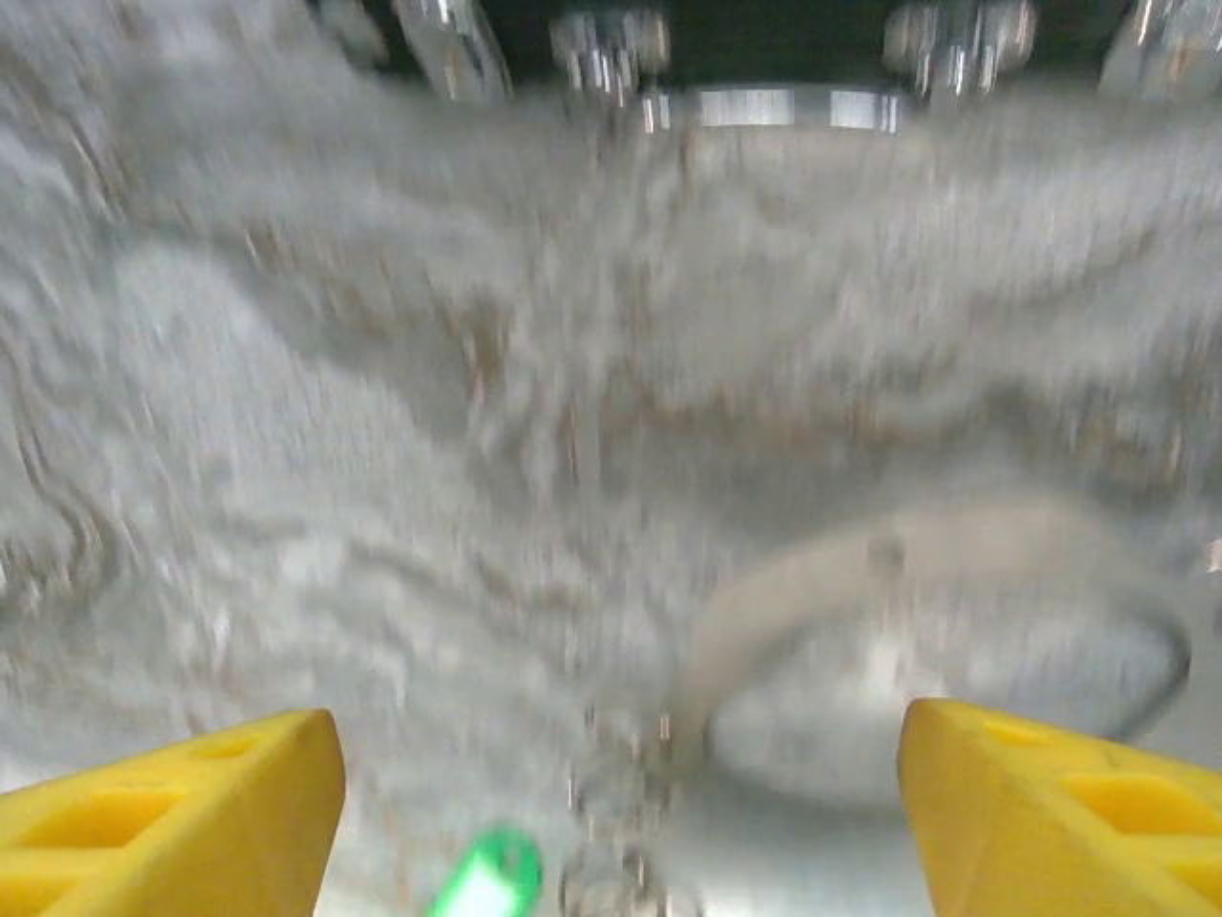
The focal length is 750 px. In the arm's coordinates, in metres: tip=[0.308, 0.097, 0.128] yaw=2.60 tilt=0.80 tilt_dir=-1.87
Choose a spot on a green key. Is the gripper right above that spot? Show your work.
Green key: pixel (487, 875)
Going straight down, the gripper lands at: (722, 723)
Gap right in the image ≈ -0.064 m
Gap up in the image ≈ -0.039 m
Image right, in the arm's axes = (cos(yaw), sin(yaw)) = (cos(2.60), sin(2.60)) = (-0.857, 0.516)
Image up, in the arm's axes = (-sin(yaw), cos(yaw)) = (-0.516, -0.857)
Move = gap right × image right + gap up × image up = -0.064 × (-0.857, 0.516) + (-0.039) × (-0.516, -0.857) = (0.075, 0.000) m
Goal = tip + move = (0.308, 0.097) + (0.075, 0.000) = (0.383, 0.097) m
Distance to move = √(0.075² + 0.000²) = 0.075 m
Lined up (within 0.02 m)? 0.075 ≥ 0.02, so no
